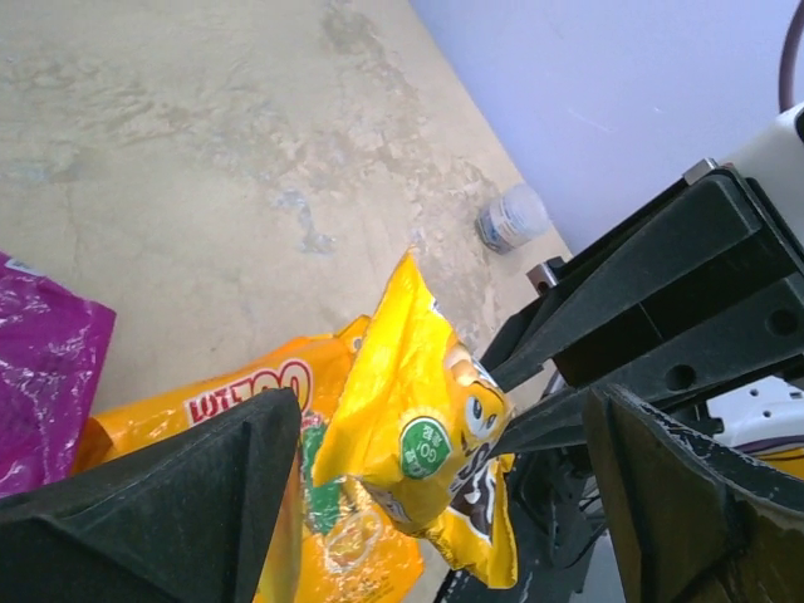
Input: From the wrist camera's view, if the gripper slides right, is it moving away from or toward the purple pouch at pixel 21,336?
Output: away from
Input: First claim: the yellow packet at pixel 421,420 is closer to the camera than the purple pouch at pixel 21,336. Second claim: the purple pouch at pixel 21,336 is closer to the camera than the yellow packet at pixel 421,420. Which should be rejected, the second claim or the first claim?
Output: the second claim
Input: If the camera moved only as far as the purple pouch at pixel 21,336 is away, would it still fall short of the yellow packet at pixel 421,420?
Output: no
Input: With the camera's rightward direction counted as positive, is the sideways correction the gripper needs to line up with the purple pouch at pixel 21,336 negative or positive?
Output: negative
